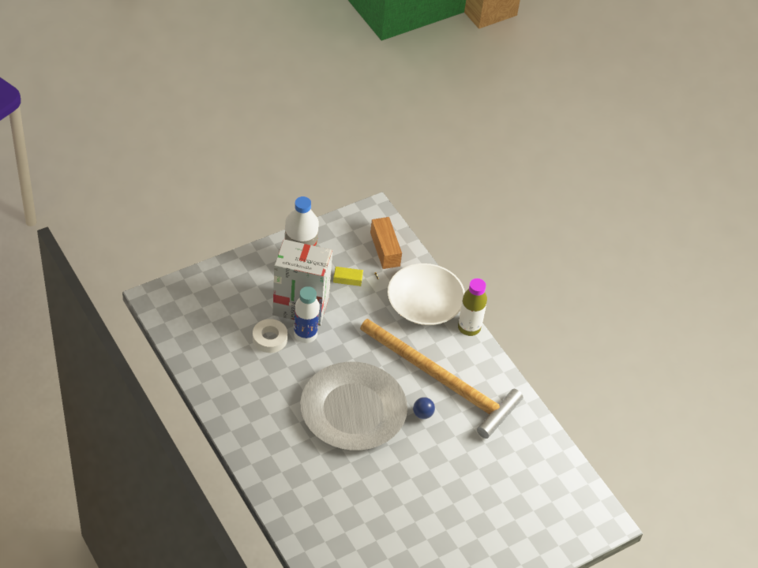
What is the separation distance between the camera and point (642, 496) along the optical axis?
368.2cm

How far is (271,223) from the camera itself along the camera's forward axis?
13.555 feet

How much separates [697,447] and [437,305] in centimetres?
113.1

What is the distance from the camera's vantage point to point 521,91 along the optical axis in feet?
14.85

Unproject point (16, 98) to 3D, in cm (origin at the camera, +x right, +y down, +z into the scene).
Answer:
(-86.9, -44.7, 371.4)

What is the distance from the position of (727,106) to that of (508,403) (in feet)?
6.79

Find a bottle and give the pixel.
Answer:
(306, 315)

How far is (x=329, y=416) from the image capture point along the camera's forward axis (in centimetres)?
276.7

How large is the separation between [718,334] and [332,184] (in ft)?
3.64

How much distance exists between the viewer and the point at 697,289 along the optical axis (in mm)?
4099

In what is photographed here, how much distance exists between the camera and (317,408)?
277.0 cm

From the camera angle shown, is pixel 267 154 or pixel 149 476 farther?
pixel 267 154

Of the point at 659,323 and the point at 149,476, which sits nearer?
the point at 149,476

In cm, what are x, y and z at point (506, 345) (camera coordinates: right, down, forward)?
(32.4, 15.8, 393.4)

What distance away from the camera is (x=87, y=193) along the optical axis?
13.611 feet

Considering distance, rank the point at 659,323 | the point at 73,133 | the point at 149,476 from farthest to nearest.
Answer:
the point at 73,133 → the point at 659,323 → the point at 149,476

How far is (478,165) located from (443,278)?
1.40 metres

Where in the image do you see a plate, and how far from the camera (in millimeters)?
[354, 405], 2785 millimeters

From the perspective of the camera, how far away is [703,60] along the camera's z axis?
4671 mm
